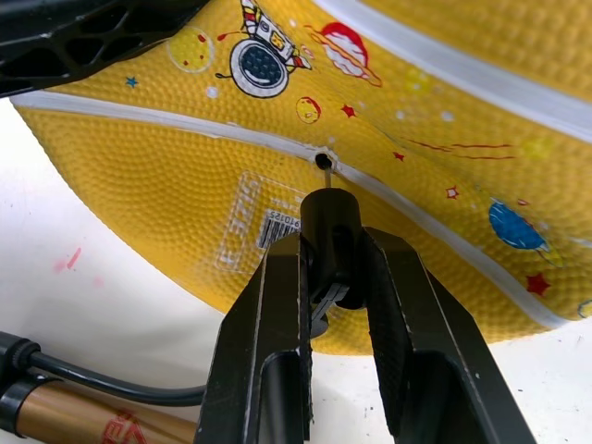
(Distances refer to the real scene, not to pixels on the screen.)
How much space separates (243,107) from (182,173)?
0.097 ft

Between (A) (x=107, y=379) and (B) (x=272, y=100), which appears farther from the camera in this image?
(A) (x=107, y=379)

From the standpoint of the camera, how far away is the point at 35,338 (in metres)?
0.221

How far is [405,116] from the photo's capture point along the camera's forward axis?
7.2 cm

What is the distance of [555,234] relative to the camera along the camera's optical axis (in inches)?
2.91

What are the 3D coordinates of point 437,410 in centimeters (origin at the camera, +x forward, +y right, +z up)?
(6.2, 2.4, -3.3)

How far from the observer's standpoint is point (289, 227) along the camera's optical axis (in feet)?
0.391

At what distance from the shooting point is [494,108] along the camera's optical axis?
6.3 centimetres

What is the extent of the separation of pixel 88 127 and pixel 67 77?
0.068 ft

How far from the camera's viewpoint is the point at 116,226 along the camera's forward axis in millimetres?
116

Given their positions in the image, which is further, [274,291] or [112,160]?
[112,160]

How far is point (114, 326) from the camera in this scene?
209mm

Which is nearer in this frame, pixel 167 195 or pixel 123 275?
pixel 167 195

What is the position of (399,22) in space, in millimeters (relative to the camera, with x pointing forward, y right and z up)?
(62, 18, 34)

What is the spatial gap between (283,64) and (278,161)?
0.030m

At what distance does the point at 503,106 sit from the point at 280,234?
7.5 cm

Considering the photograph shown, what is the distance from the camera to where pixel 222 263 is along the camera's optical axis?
120 millimetres
